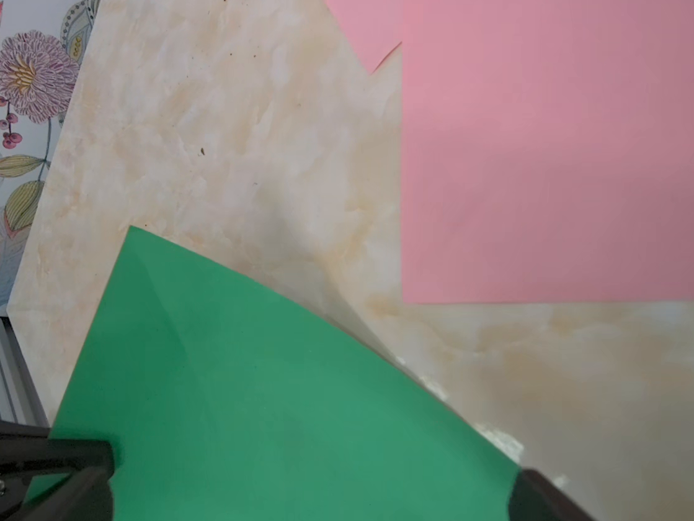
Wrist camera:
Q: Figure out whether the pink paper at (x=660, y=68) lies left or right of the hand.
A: right
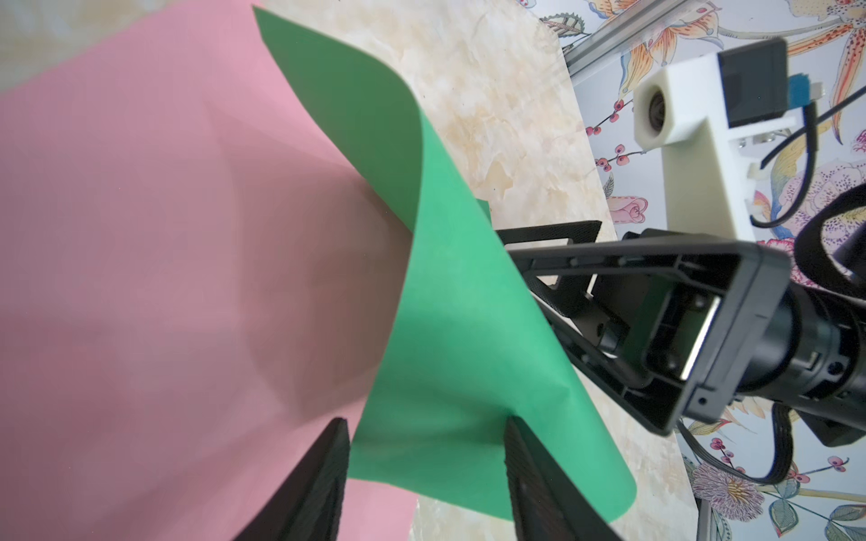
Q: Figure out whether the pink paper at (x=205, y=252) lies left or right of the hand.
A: left
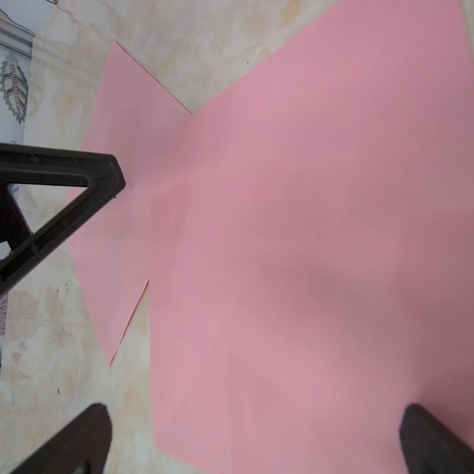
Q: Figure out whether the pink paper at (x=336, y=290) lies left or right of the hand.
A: right
